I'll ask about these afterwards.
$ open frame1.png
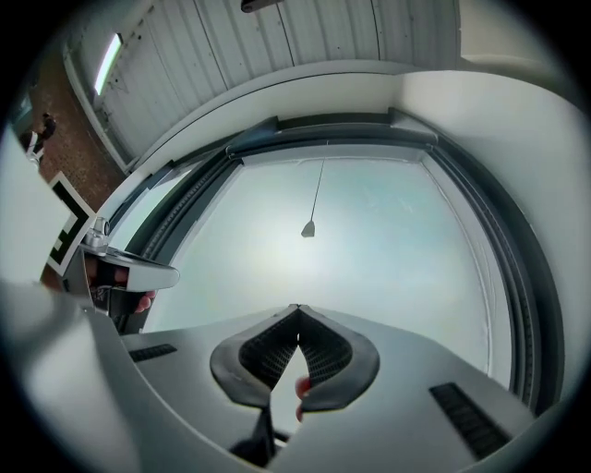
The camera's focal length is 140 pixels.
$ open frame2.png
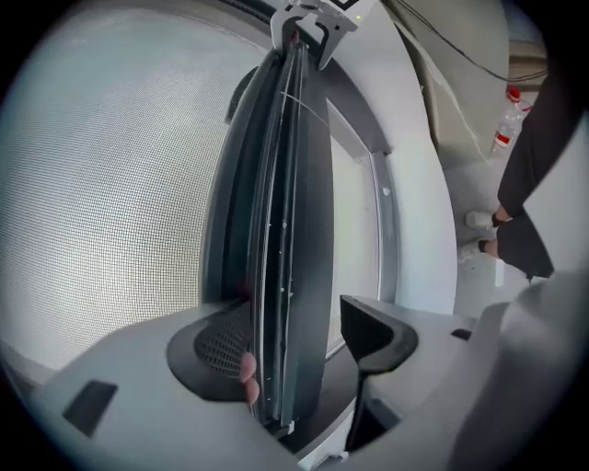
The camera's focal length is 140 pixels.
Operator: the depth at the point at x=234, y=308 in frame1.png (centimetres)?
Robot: 22.1
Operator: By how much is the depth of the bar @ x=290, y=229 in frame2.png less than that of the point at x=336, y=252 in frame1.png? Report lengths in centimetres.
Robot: 12.4
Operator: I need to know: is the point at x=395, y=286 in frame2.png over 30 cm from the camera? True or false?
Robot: true
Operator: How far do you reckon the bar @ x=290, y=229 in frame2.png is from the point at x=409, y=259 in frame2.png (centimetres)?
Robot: 74.7
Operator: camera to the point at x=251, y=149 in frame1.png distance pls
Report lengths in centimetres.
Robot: 49.8
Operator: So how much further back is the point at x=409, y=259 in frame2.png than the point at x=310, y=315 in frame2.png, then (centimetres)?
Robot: 43.7
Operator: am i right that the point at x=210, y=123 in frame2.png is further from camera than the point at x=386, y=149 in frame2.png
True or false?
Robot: false
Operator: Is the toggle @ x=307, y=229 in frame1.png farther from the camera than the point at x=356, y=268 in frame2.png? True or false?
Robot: false
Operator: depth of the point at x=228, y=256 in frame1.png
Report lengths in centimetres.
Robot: 29.6
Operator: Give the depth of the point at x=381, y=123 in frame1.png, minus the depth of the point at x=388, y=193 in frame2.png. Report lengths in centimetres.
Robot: 11.6
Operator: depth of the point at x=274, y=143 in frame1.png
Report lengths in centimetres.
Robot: 46.6
